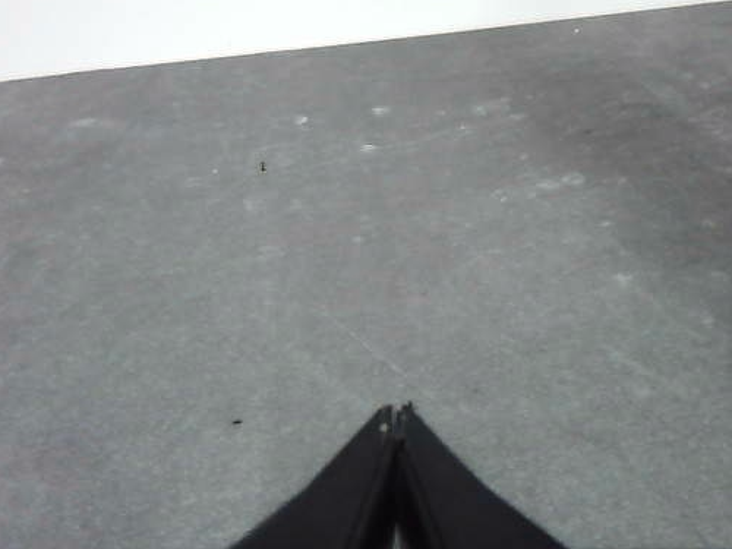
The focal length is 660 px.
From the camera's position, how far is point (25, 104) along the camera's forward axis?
0.632 m

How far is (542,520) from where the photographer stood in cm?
22.2

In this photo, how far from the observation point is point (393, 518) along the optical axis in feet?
0.388

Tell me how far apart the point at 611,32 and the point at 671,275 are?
0.420 m

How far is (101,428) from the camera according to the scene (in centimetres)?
27.8

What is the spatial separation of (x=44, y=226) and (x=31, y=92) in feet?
0.965

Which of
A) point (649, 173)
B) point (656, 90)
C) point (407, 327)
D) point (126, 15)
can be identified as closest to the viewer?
point (407, 327)

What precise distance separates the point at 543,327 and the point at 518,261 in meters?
0.056

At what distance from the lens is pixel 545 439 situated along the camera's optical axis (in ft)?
0.822

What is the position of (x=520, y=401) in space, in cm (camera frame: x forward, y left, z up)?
(26.8, -6.3, -5.2)

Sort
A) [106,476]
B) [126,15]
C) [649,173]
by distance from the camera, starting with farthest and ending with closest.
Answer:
1. [126,15]
2. [649,173]
3. [106,476]

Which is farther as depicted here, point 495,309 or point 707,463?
point 495,309

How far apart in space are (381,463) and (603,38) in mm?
641

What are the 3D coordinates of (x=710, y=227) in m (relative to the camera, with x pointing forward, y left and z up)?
(0.361, -0.190, 0.026)

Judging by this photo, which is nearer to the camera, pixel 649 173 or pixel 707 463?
pixel 707 463

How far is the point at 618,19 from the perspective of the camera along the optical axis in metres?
0.696

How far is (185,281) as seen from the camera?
363mm

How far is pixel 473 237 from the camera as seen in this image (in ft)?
1.230

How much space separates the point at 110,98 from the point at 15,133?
0.294 feet

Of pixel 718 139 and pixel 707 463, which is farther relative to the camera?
pixel 718 139

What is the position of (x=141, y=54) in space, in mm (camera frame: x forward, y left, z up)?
(701, 229, 224)

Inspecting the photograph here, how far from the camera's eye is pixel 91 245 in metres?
0.406

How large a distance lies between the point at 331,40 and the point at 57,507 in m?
0.575
